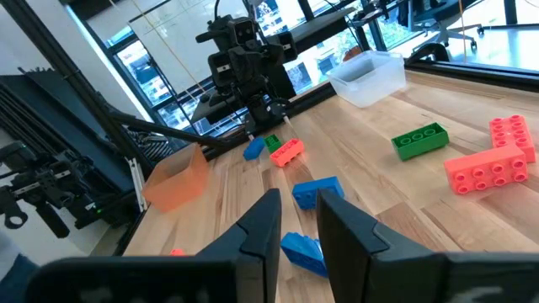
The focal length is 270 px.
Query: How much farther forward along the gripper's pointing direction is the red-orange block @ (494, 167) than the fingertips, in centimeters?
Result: 14.5 cm
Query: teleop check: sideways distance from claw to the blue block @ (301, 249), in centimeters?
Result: right 1.8 cm
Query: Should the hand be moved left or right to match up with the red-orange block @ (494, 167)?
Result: right
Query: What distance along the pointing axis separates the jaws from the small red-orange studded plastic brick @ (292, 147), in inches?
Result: 15.9 in
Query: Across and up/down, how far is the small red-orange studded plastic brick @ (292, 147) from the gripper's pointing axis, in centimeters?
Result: right 2.3 cm, down 12.3 cm
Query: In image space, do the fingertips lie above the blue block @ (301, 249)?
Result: yes
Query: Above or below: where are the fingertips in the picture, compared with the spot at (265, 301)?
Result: above
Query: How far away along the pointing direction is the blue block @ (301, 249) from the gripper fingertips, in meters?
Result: 0.136 m
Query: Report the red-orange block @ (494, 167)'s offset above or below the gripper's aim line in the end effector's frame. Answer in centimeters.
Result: down 5.1 cm
